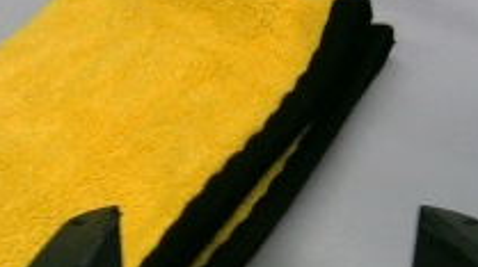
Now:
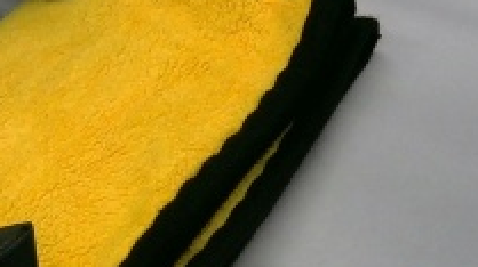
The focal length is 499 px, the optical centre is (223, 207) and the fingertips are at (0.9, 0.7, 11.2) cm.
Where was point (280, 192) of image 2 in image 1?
[299, 188]
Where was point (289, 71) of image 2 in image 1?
[308, 75]
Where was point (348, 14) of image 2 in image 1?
[365, 21]
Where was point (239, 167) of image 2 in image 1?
[260, 164]
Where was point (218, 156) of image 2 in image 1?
[241, 153]
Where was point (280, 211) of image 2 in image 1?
[299, 205]
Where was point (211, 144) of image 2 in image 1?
[235, 142]
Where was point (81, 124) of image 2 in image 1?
[109, 122]
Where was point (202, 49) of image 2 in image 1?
[224, 52]
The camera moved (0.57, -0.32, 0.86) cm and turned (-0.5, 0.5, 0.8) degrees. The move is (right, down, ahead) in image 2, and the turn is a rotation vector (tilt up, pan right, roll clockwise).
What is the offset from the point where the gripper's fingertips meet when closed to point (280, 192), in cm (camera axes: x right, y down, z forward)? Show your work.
Same point in image 1: (299, 188)
Lens distortion: small
Corrected for the turn = (299, 188) rotated by (0.5, -0.5, -0.8) degrees = (294, 183)
Disparity in x = 294 - 280 = 14 px
Pixels from centre = 294 - 223 = 71 px
Depth = (focal length · move right - pixels from centre · move ahead) / disparity = (499 · 0.57 - 71 · 0.86) / 14 = (284.43 - 61.06) / 14 = 223.37 / 14 = 16.0 cm
Right of the camera = (x - centre x) · depth / focal length = (280 - 223) · 16.0 / 499 = 1.8 cm
Down from the camera = (y - centre y) · depth / focal length = (192 - 207) · 16.0 / 499 = -0.5 cm
Offset = (right, down, depth) - fingertips = (1.8, -0.5, 16.0) - (0.9, 0.7, 11.2) = (0.9, -1.2, 4.8) cm
Would the fingertips close on that exact spot? no
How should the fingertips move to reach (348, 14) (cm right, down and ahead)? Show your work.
Same point in image 1: (365, 21)
Lens distortion: small
Corrected for the turn = (365, 21) rotated by (0.5, -0.5, -0.8) degrees = (358, 15)
Disparity in x = 358 - 348 = 10 px
Pixels from centre = 358 - 223 = 135 px
Depth = (focal length · move right - pixels from centre · move ahead) / disparity = (499 · 0.57 - 135 · 0.86) / 10 = (284.43 - 116.1) / 10 = 168.33 / 10 = 16.8 cm
Right of the camera = (x - centre x) · depth / focal length = (348 - 223) · 16.8 / 499 = 4.2 cm
Down from the camera = (y - centre y) · depth / focal length = (14 - 207) · 16.8 / 499 = -6.5 cm
Offset = (right, down, depth) - fingertips = (4.2, -6.5, 16.8) - (0.9, 0.7, 11.2) = (3.3, -7.2, 5.6) cm
Would the fingertips close on that exact spot? no
